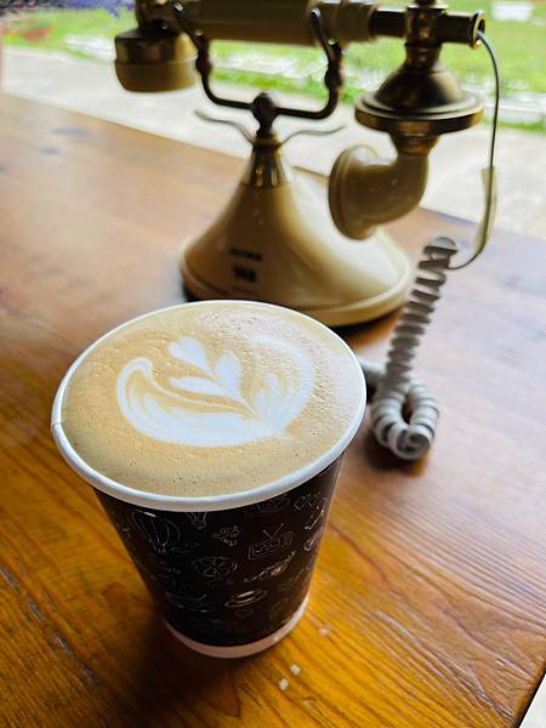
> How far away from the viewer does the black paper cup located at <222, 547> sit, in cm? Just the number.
31.5
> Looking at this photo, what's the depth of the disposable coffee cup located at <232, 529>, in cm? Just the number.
30.9
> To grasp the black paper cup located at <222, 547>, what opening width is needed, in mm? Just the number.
94
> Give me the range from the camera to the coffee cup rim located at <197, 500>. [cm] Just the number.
29.6
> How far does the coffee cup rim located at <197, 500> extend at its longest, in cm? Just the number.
9.1
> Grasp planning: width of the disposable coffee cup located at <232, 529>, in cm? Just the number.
8.9
